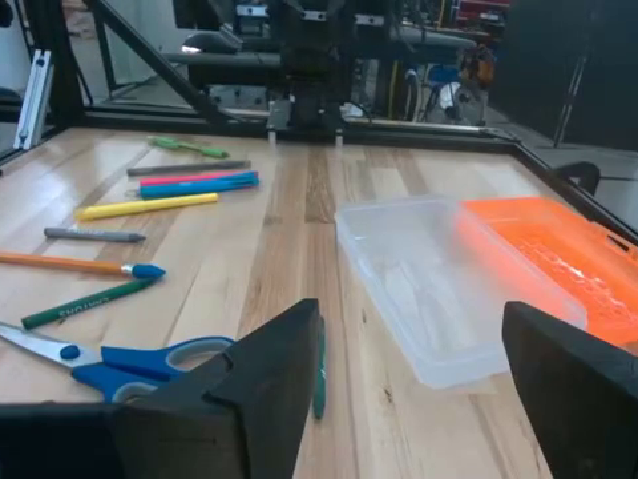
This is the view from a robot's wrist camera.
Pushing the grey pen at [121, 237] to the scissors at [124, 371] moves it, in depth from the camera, closer
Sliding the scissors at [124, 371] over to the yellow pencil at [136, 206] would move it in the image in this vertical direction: up.
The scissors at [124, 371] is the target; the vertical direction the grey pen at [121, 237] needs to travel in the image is down.
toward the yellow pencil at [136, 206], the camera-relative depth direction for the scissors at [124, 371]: farther
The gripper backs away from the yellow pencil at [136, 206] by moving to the right.
